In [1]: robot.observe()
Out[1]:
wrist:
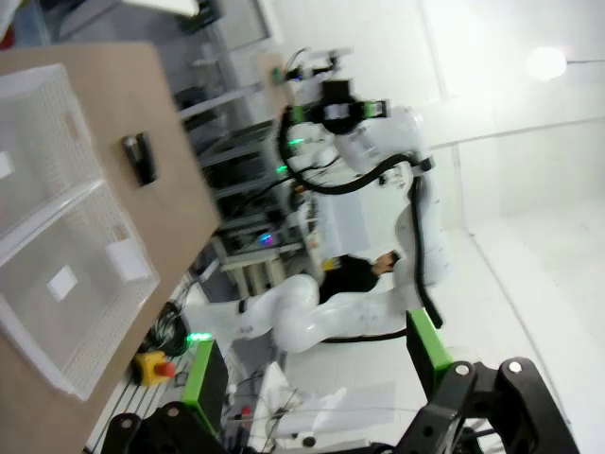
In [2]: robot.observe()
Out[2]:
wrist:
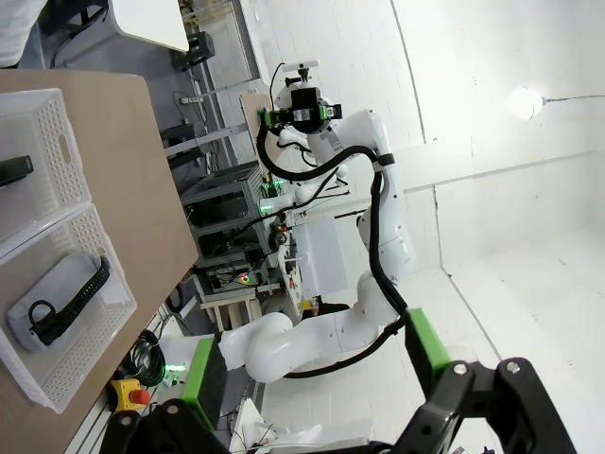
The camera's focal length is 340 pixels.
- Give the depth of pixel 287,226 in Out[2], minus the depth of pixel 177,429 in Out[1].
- 8.9 ft
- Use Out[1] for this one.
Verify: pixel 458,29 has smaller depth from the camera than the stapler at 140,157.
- No
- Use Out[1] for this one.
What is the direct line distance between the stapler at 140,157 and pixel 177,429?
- 2.3 ft
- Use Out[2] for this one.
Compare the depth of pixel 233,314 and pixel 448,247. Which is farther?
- Pixel 448,247
